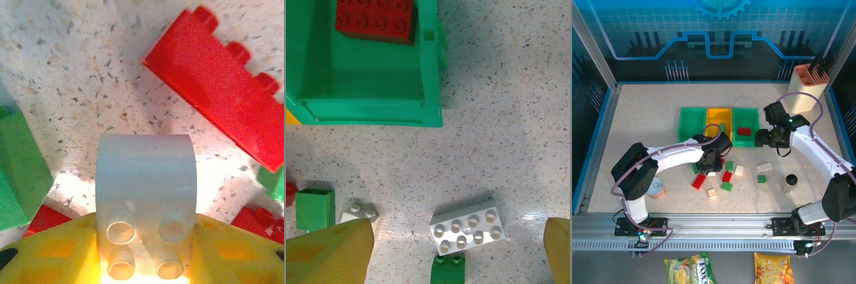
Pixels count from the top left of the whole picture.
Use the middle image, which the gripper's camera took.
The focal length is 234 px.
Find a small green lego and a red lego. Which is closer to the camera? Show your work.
Small green lego: pixel (447, 269), depth ≈ 21.8 cm
Red lego: pixel (374, 19), depth ≈ 19.0 cm
Comparison: 19.0 < 21.8
Answer: red lego
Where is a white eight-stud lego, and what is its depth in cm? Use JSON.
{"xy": [467, 229], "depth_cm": 20.8}
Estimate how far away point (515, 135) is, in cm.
21.5
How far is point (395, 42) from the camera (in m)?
0.206
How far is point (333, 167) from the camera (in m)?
0.233
